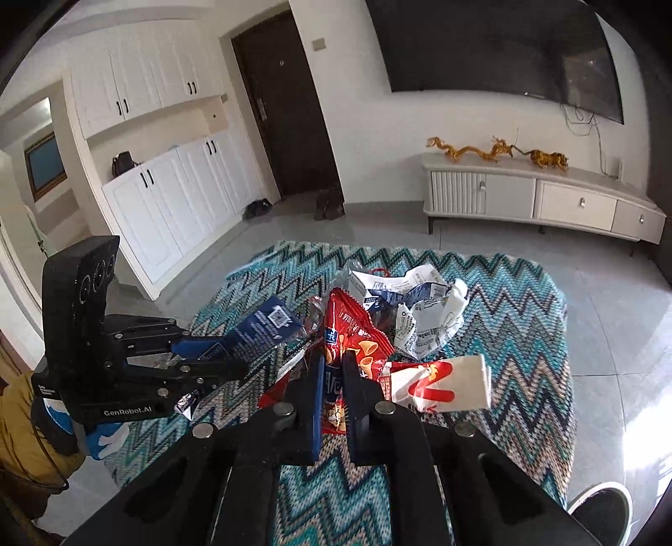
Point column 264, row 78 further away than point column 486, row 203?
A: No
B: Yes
B
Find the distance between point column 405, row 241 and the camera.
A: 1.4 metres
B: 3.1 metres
A
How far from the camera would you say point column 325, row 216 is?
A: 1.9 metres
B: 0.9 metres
A
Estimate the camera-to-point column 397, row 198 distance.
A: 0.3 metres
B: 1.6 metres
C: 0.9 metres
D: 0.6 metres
B
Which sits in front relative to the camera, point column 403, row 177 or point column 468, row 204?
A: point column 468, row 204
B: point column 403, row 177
A
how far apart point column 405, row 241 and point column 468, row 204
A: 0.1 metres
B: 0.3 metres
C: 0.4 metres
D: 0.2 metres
C
